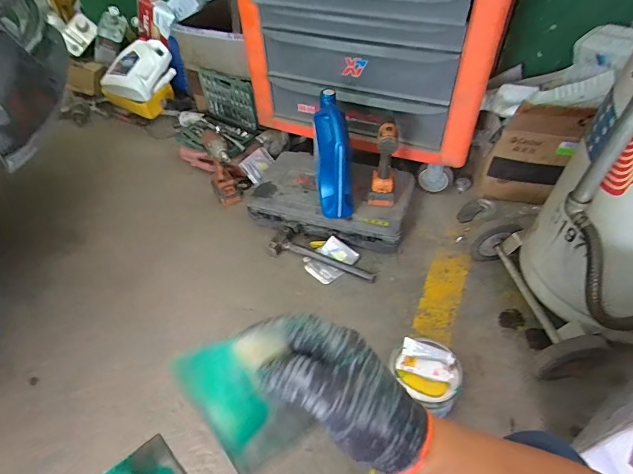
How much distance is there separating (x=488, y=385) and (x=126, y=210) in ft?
3.889

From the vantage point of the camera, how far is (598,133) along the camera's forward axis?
60.5cm

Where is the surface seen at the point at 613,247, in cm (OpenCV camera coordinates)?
(49.4, 1.8, 63.1)

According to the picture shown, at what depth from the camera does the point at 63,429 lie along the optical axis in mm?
829

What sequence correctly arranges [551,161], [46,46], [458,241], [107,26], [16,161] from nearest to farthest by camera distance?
[16,161] → [46,46] → [551,161] → [458,241] → [107,26]

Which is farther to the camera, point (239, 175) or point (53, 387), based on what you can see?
point (239, 175)

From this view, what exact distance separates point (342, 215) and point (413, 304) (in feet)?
1.056

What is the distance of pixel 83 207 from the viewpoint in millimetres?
1244

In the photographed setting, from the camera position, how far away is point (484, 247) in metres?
1.080

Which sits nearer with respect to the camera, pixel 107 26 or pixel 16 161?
pixel 16 161

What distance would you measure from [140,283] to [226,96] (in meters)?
0.758

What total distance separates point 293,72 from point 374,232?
609 millimetres

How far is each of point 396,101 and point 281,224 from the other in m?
0.523

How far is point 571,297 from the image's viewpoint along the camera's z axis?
78.6 cm

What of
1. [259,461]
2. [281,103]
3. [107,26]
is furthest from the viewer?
[107,26]

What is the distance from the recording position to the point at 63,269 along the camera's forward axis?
1148 millimetres

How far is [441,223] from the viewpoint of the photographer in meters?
1.280

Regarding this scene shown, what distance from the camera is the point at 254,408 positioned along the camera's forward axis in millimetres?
265

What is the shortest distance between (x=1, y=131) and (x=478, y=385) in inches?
41.27

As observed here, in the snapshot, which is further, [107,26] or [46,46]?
[107,26]

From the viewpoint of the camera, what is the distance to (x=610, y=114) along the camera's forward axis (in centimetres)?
55.0

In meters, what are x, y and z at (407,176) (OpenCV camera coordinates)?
(0.309, -0.204, 1.283)

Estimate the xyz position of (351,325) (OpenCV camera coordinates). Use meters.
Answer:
(0.092, 0.235, 1.010)
